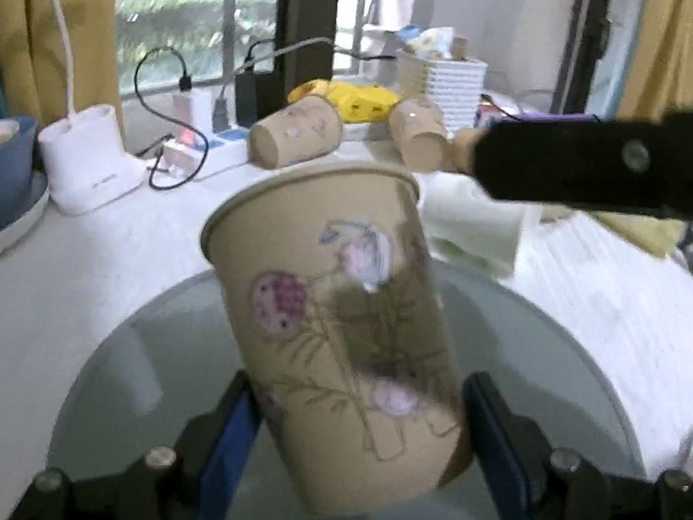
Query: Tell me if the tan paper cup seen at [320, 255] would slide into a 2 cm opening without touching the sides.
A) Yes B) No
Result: B
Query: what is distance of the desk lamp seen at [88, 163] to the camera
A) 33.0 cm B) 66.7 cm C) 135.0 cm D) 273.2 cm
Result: A
